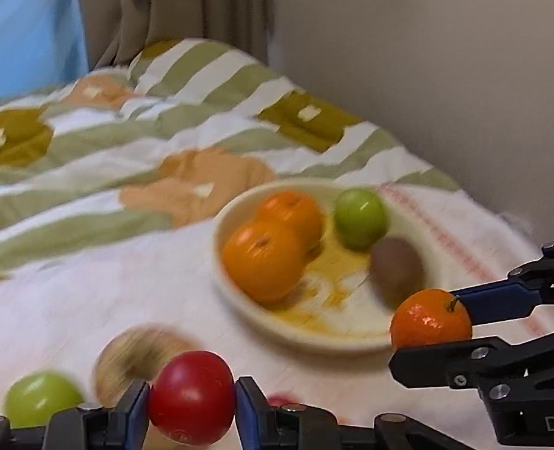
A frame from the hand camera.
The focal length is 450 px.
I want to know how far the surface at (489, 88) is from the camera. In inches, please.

It's roughly 36.8in from the lens.

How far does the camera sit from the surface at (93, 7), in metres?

Roughly 1.142m from the viewpoint.

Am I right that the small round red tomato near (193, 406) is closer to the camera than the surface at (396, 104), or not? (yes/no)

Yes.

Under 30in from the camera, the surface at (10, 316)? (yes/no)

Yes.

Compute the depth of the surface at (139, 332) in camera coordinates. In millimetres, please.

I'd estimate 243mm.

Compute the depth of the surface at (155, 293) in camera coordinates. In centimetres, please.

About 35.0cm.

